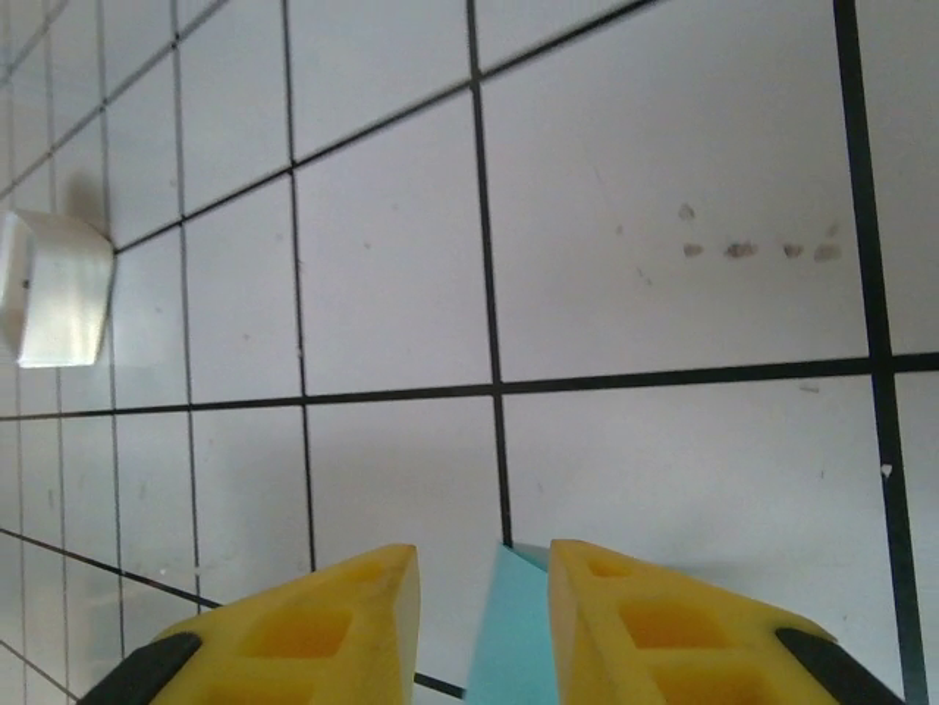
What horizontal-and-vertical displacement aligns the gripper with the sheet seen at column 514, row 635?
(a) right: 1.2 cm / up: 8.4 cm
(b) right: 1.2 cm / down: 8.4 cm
(b)
